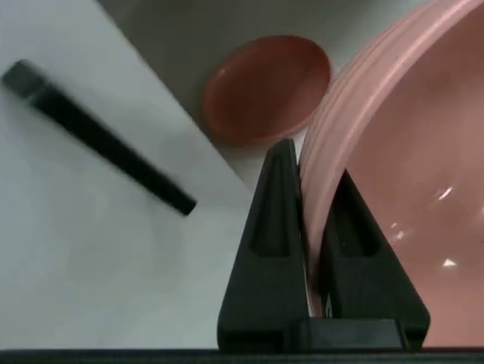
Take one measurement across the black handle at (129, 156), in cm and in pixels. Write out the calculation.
Real size ~ 9.9 cm
Edge pixels: (9, 69), (196, 204)
Size in the image = sqrt((196 - 9)**2 + (204 - 69)**2) = 231 px
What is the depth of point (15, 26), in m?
0.114
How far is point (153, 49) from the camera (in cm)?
57.7
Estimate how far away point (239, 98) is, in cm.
43.6
